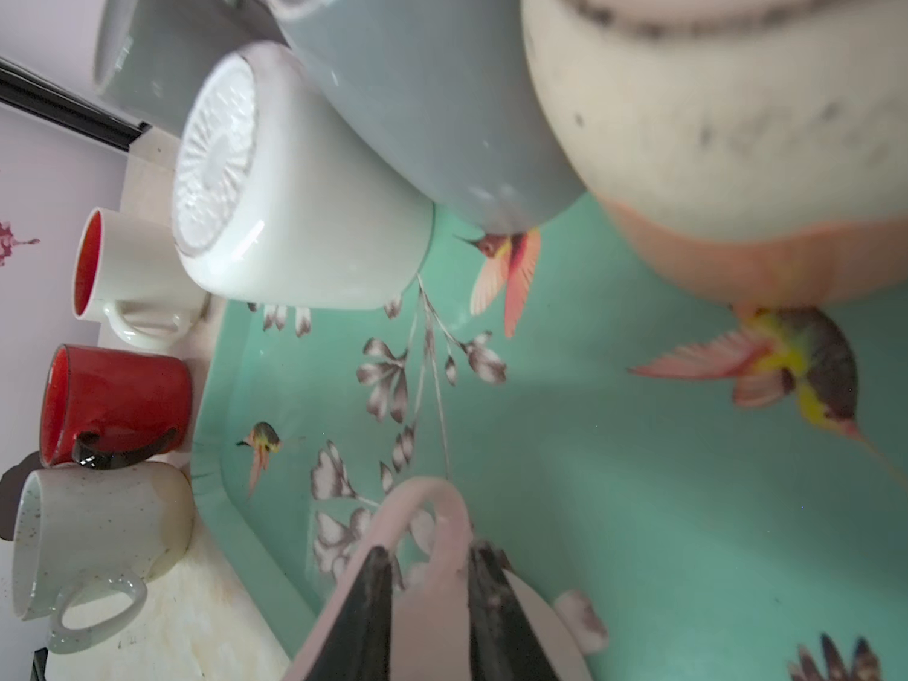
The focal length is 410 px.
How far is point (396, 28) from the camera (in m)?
0.095
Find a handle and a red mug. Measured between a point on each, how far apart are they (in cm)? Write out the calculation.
Handle: pixel (66, 640), depth ≈ 24.6 cm
Red mug: pixel (115, 408), depth ≈ 31.2 cm
Gap in the image plane ≈ 12.3 cm
Depth gap = 31.2 − 24.6 = 6.6 cm
Straight-line distance = √(gap in the image plane² + depth gap²) = √(12.3² + 6.6²) = 14.0 cm
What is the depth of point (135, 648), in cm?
37.5
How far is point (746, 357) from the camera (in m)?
0.119
